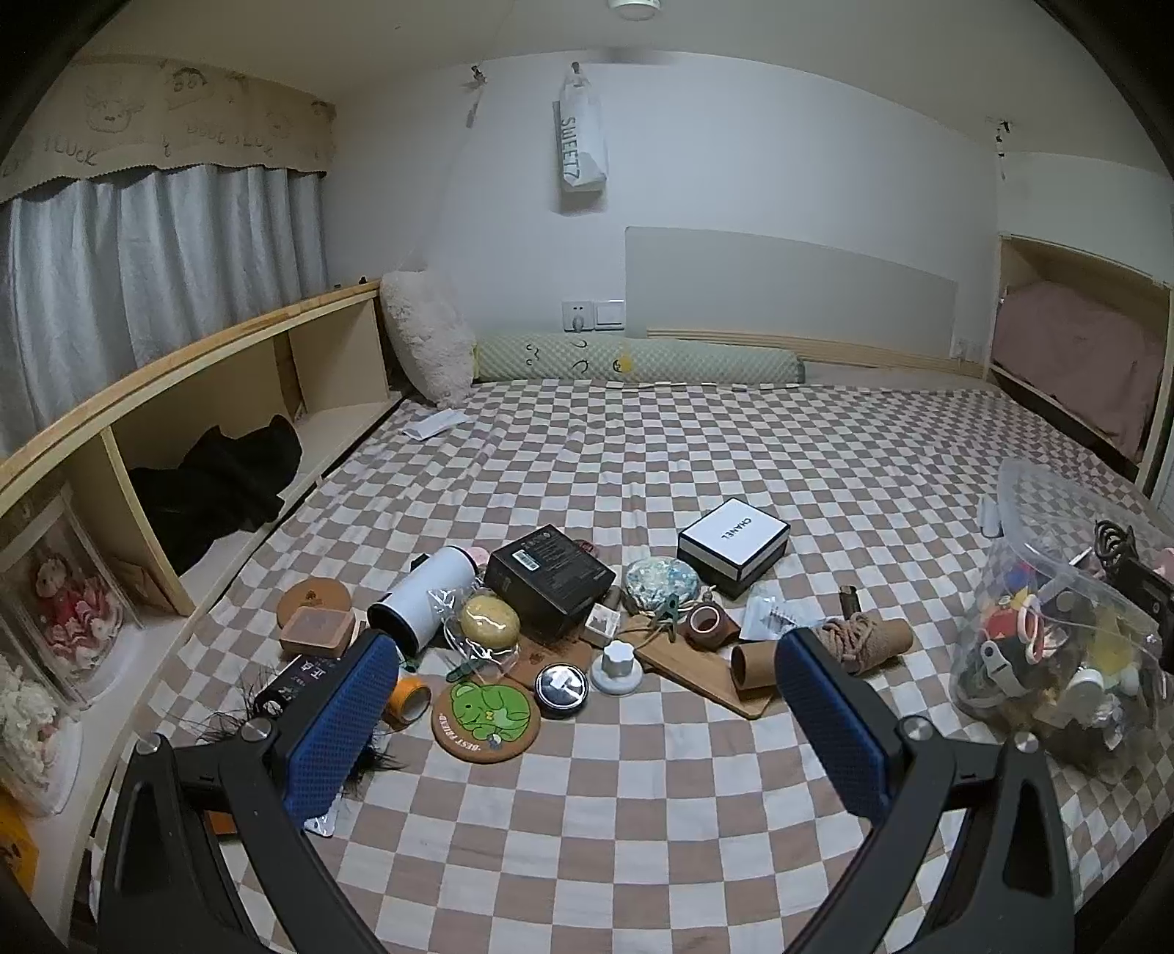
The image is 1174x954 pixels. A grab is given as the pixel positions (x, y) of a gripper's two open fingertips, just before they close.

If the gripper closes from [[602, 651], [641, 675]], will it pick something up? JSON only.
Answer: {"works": true}

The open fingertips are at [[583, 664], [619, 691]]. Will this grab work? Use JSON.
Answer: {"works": false, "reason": "slips"}

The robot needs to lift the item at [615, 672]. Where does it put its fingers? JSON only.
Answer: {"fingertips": [[591, 661], [644, 668]]}

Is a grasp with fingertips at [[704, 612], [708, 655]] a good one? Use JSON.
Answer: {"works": true}

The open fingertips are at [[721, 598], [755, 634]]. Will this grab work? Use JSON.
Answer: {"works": false, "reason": "misses"}

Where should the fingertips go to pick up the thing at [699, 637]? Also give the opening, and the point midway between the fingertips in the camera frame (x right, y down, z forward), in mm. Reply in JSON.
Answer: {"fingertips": [[674, 618], [736, 649]], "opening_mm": 74, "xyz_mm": [125, 132, 434]}

